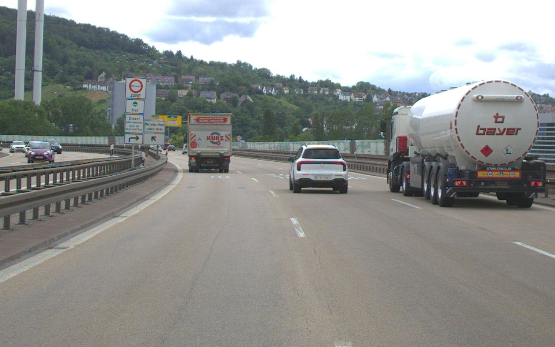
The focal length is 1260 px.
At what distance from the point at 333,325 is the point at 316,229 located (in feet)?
42.3

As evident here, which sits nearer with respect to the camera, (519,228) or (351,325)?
(351,325)

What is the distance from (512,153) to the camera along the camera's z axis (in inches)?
1260

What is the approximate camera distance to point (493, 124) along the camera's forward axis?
105 feet

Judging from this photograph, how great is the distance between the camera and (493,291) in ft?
45.6

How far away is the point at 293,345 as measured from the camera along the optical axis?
32.2 ft

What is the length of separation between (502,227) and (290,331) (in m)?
15.4

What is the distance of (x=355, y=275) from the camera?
15316 millimetres

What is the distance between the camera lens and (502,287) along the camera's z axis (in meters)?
14.4

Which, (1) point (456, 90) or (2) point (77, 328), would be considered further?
(1) point (456, 90)

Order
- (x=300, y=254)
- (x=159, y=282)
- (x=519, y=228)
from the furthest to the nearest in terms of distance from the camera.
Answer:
(x=519, y=228)
(x=300, y=254)
(x=159, y=282)

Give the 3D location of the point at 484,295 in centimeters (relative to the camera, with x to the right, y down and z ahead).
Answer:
(221, 130, 1342)

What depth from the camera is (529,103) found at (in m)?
31.9

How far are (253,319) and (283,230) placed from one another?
11.9 metres

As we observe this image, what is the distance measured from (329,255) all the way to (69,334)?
27.1ft

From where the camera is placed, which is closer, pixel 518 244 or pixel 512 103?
pixel 518 244

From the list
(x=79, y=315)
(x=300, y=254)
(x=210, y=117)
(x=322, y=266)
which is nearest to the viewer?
(x=79, y=315)

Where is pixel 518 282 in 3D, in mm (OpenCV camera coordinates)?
(2852, 1281, 14902)

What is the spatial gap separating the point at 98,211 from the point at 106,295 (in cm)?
1471

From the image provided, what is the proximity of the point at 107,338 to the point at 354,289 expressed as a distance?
14.1ft

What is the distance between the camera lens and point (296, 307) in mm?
12118

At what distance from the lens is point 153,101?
4931 centimetres

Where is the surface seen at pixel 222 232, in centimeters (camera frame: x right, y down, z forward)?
(-99, 106, 2284)
